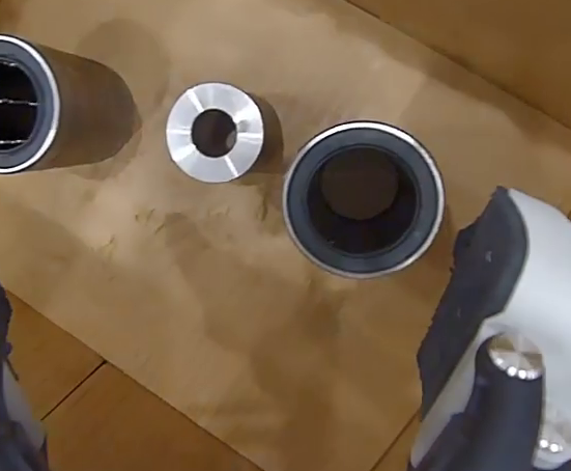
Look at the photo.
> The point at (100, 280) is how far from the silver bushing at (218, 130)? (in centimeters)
It comes to 11.3 cm.
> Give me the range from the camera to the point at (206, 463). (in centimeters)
About 24.2 cm from the camera.
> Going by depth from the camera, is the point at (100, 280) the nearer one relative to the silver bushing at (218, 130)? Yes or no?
no
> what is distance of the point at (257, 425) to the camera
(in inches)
10.2 in, roughly.
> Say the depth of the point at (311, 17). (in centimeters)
About 21.6 cm.
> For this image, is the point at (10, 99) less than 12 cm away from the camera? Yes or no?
no
